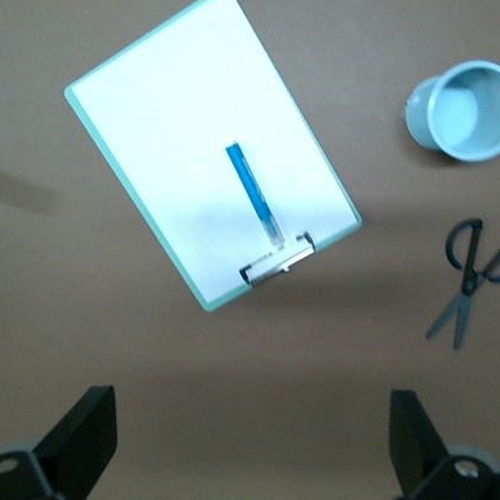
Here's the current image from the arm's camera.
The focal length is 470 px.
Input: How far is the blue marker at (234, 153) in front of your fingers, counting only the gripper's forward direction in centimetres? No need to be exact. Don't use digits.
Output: thirty-eight centimetres
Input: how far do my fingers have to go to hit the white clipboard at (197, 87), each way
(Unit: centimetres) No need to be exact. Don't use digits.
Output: left: nine centimetres, up: eighteen centimetres, forward: thirty-nine centimetres
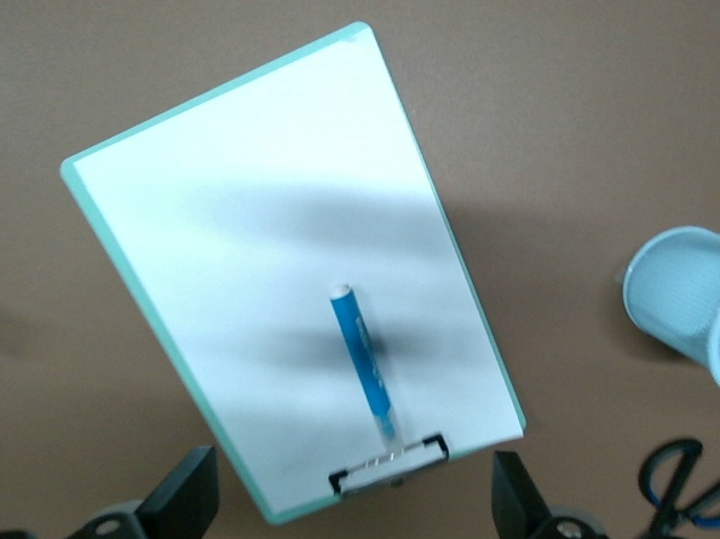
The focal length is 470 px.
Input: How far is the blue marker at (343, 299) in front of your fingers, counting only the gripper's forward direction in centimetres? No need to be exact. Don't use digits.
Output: sixteen centimetres
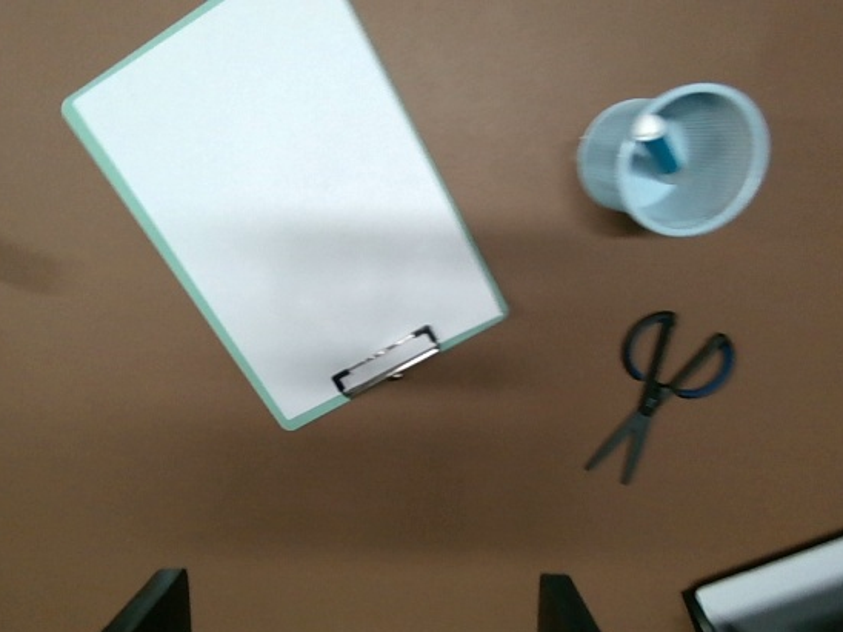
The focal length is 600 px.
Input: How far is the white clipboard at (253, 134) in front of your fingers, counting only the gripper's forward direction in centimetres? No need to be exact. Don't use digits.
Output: thirty-one centimetres
